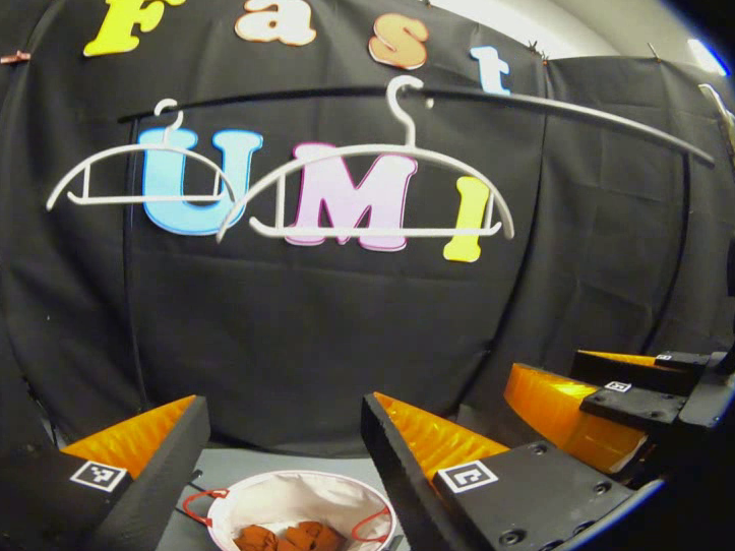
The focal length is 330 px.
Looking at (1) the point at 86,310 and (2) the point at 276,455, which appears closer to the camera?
(1) the point at 86,310

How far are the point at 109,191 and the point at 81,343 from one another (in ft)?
1.800

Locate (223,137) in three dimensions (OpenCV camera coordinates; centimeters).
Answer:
(-34.3, -39.1, 68.0)

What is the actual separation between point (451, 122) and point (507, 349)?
38.45 inches

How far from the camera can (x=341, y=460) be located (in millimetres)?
1181

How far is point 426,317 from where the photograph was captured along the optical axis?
3.416ft

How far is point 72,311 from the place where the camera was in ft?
2.130

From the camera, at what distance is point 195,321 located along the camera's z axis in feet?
2.529

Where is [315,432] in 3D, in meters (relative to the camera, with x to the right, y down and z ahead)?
(-0.153, 0.660, 1.062)

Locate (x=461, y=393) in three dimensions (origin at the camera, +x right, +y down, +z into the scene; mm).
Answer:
(428, 571, 1284)

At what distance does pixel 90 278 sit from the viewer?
25.75 inches

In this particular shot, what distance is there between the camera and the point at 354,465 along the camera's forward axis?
116.7 cm

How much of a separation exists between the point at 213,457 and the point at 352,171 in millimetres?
1289

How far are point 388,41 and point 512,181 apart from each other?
67.9 centimetres

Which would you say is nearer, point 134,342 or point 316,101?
point 134,342

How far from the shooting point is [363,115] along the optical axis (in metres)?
0.808

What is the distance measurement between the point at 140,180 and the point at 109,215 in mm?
139

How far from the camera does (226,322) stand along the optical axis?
31.55 inches

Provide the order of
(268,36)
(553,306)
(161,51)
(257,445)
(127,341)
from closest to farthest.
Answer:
1. (161,51)
2. (268,36)
3. (127,341)
4. (257,445)
5. (553,306)

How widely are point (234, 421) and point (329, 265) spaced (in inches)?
26.66

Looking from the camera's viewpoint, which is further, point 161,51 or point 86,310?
point 86,310

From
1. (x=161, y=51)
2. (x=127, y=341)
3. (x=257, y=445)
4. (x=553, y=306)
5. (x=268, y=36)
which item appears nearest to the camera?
(x=161, y=51)

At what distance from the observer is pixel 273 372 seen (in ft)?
2.964
